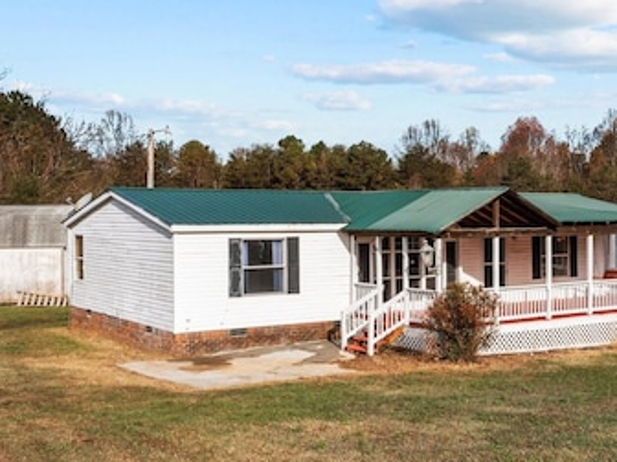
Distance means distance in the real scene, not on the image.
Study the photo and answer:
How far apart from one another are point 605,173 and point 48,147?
3411 cm

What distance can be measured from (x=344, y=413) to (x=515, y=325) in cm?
691

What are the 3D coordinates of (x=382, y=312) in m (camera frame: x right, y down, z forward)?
(1.57, 1.72, 16.83)

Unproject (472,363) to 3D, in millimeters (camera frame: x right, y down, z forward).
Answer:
(3212, 2605, 15472)

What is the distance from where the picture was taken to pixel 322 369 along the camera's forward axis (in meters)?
15.1

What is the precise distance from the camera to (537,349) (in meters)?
16.9

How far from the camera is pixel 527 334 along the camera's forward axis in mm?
16881

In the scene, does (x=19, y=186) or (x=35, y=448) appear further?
(x=19, y=186)

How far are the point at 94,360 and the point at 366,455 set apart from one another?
31.8 ft

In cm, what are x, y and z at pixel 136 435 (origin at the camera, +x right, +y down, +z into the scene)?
(-205, 248, 1010)

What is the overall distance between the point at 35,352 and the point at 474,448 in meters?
11.9

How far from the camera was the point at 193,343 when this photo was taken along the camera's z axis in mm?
17277

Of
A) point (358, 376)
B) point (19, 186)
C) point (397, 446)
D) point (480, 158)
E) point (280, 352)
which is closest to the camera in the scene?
point (397, 446)

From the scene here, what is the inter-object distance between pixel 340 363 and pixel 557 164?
178 feet

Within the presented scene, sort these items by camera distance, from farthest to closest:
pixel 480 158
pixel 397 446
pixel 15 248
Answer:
1. pixel 480 158
2. pixel 15 248
3. pixel 397 446

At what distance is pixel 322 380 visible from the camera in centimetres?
1394

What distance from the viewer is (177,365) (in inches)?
634

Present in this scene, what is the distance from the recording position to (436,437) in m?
9.45

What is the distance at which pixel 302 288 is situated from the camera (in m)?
18.5

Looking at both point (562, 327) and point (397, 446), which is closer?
point (397, 446)

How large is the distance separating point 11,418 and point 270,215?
827 centimetres

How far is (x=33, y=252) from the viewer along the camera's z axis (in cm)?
3074

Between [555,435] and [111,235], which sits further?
[111,235]
